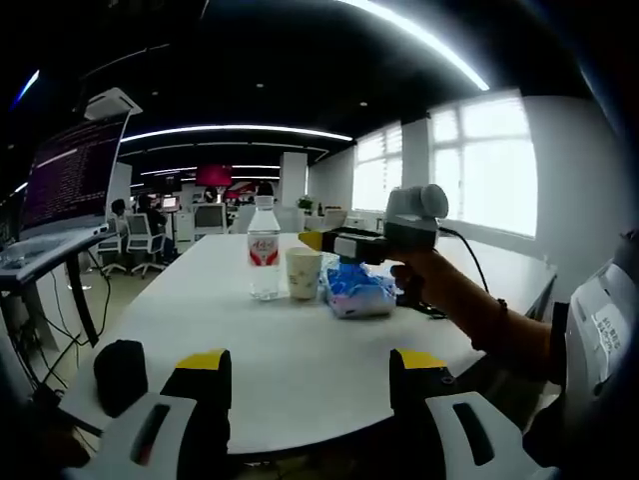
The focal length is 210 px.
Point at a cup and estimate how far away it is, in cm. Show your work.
Location: (303, 260)
Edges: (287, 273), (319, 273)
Size in the image = 319 - 287 = 32 px
Real size ≈ 5.5 cm
Depth = focal length × real size / size in the image = 210 × 5.5 / 32 = 36.1 cm
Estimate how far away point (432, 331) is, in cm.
26.7
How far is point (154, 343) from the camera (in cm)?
19.6
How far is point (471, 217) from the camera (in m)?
2.157
